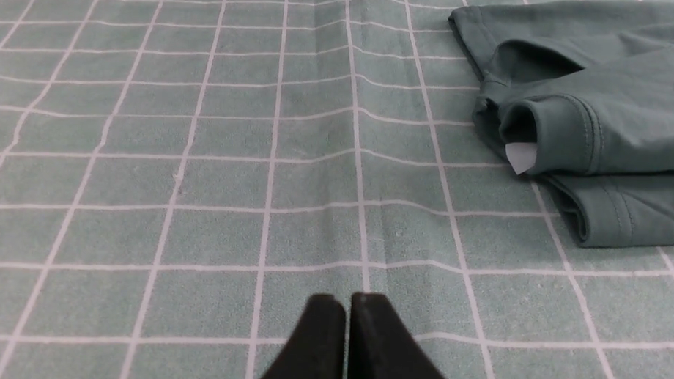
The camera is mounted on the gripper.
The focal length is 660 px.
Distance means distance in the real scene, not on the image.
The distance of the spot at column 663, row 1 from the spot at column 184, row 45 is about 0.381 m.
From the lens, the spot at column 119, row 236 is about 0.313 m away.
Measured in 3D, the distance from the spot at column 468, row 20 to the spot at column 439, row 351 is 0.286 m.
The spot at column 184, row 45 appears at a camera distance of 0.457 m.
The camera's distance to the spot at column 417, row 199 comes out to 0.336 m.
